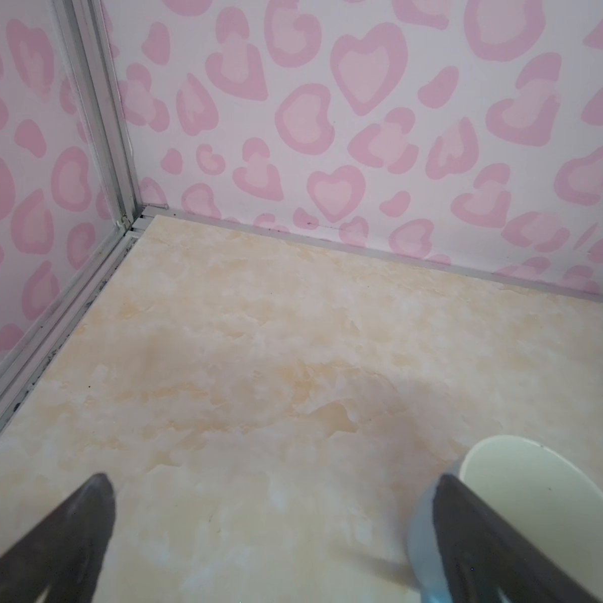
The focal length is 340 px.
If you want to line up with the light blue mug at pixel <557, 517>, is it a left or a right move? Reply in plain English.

From what I can see, right.

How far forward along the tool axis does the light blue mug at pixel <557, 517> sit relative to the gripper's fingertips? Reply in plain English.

About 5.8cm along the axis.

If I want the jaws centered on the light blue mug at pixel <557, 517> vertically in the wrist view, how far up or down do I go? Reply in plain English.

10.4cm down.

